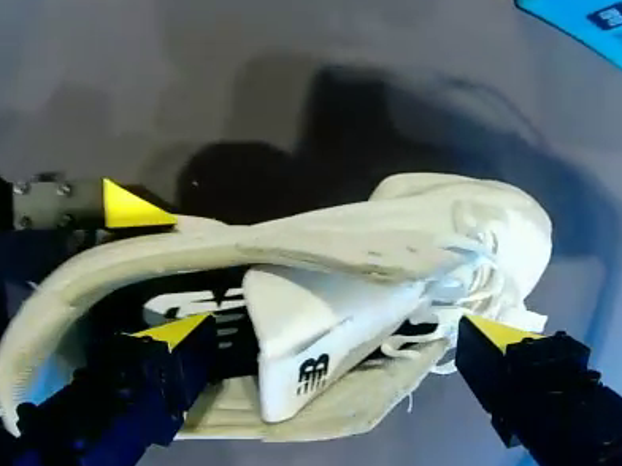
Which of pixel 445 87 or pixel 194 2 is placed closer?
pixel 194 2

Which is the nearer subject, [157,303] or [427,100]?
[157,303]

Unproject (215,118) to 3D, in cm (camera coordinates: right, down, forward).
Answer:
(-5.4, -6.2, 17.2)

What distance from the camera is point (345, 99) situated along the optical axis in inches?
7.51

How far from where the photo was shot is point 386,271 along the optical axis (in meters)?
0.092

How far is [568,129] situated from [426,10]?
0.200 metres

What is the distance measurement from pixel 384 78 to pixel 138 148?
0.157 m

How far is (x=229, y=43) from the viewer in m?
0.169

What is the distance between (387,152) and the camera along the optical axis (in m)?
0.202

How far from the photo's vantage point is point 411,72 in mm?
202

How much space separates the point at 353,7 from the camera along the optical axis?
0.186 m

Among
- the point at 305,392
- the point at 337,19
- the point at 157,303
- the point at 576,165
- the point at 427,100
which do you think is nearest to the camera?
the point at 305,392

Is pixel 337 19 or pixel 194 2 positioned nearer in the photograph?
pixel 194 2

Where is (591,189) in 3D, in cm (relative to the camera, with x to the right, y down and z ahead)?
(31.3, -4.0, 27.6)

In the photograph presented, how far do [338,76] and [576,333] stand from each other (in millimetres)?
386

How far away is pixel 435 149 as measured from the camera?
0.211 m

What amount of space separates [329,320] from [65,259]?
0.159 metres

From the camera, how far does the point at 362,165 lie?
198mm

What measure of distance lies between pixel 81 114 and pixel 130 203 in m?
0.080

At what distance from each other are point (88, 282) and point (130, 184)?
8.6 centimetres

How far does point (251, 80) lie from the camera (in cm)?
17.5

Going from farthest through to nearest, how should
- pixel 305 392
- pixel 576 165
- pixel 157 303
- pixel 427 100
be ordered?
pixel 576 165 → pixel 427 100 → pixel 157 303 → pixel 305 392

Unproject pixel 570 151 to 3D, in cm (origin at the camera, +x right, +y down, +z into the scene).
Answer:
(26.5, -7.7, 25.9)
